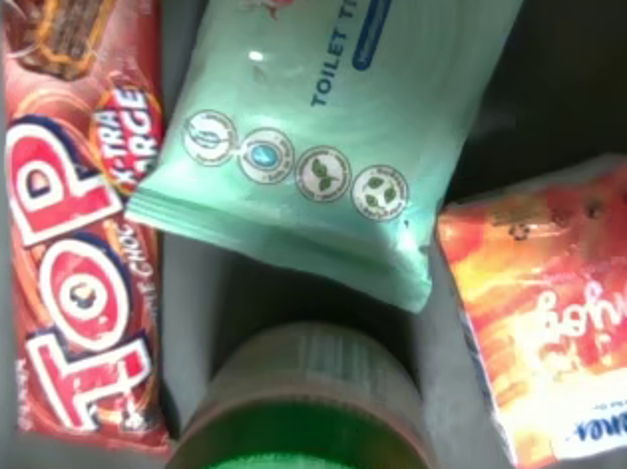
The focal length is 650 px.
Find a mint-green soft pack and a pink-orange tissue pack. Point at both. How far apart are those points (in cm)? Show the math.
Mint-green soft pack: at (355, 28), depth: about 15.6 cm
Pink-orange tissue pack: at (564, 253), depth: about 15.4 cm
Offset in the image plane: about 7.4 cm
Depth offset = 15.6 - 15.4 = 0.2 cm
Straight-line distance = sqrt(offset in the image plane^2 + depth offset^2) = sqrt(7.4^2 + 0.2^2) = 7.4 cm
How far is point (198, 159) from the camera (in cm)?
17.0
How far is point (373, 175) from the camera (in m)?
0.16
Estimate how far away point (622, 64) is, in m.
0.17
